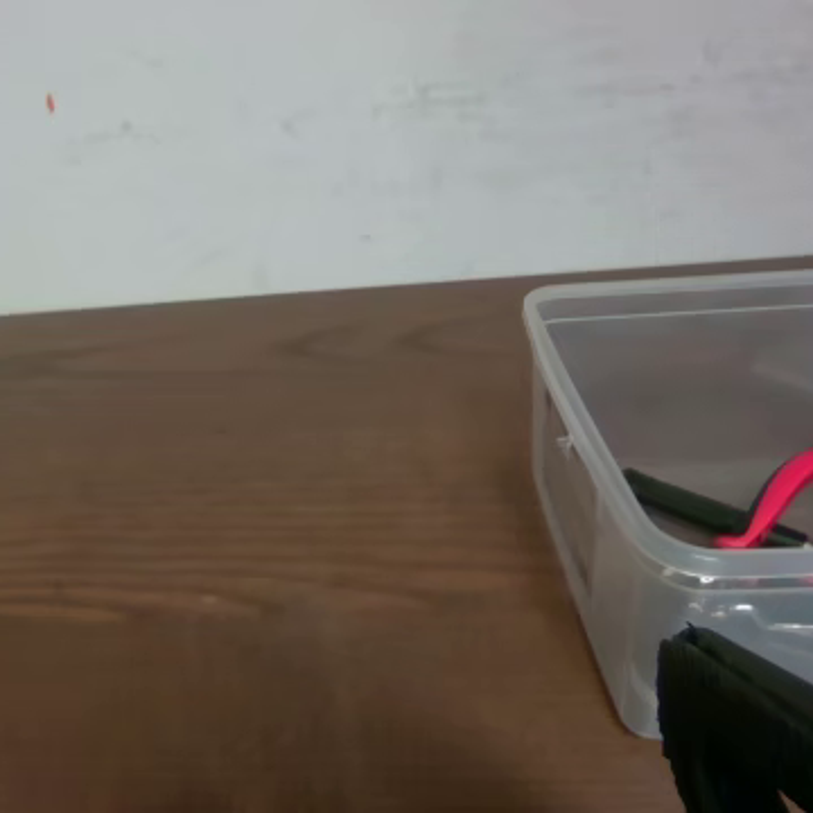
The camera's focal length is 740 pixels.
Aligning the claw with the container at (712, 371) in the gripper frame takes 20.9 cm to the right and 7.5 cm down.
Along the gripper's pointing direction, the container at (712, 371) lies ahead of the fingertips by 27.2 cm.
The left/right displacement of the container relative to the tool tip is 20.9 cm to the right.
